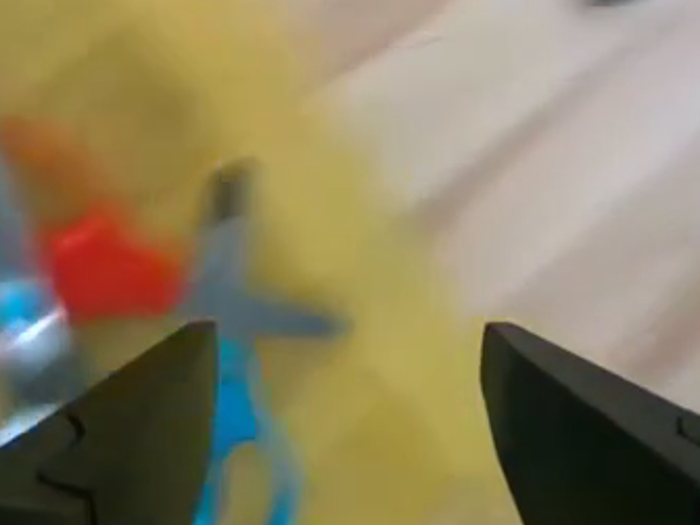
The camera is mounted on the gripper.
Question: Is the claw right of the blue-handled scissors near (249, 316)?
Answer: yep

Question: Does the red-handled scissors near (118, 277) need to be pushed right or left to be horizontally centred in the photo?
Answer: right

Question: Does 0.097 metres of forward motion undershoot the red-handled scissors near (118, 277), in terms of where the gripper's fingertips end up?
Answer: nope

